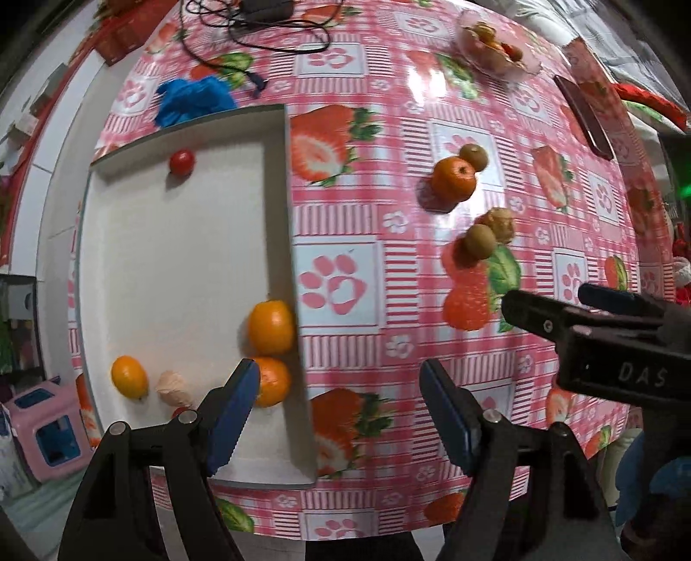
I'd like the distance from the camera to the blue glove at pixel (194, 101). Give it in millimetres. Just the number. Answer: 175
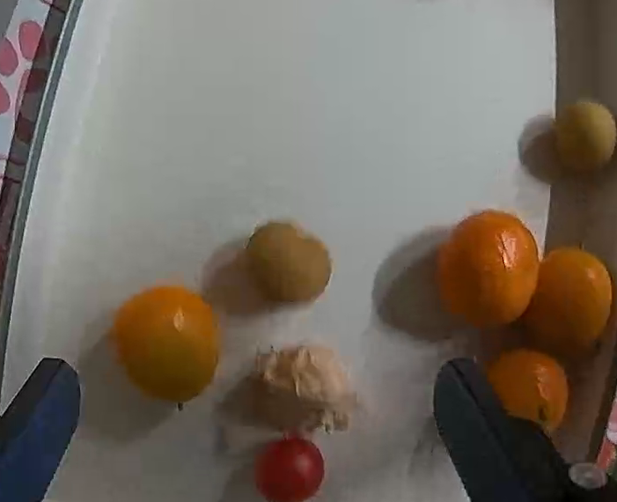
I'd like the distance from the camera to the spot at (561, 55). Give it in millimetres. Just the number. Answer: 205
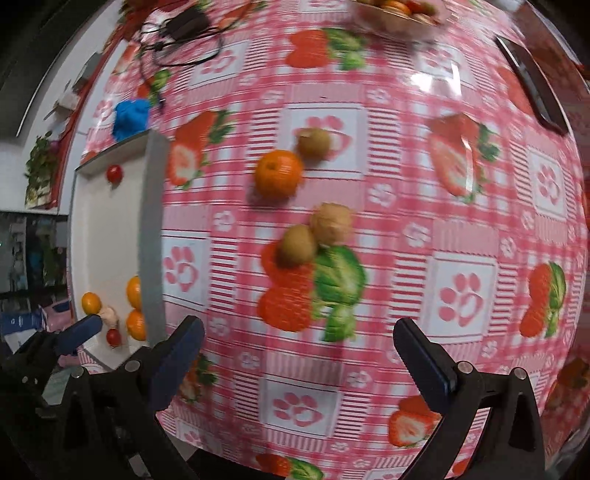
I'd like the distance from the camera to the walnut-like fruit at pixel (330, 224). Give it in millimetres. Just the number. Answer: 145
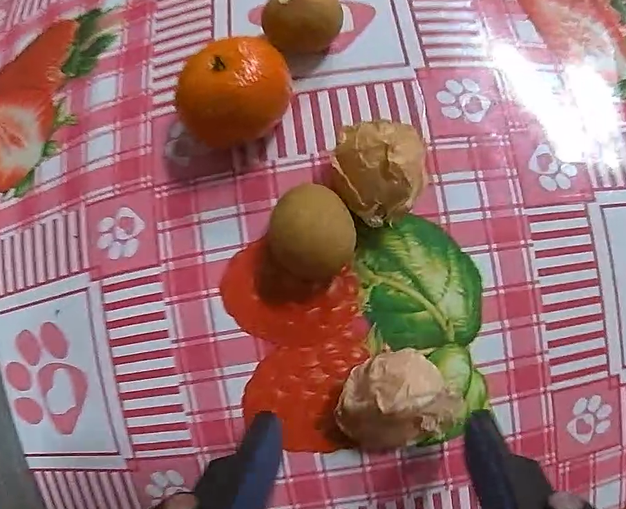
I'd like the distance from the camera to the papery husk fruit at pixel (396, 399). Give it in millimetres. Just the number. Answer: 105
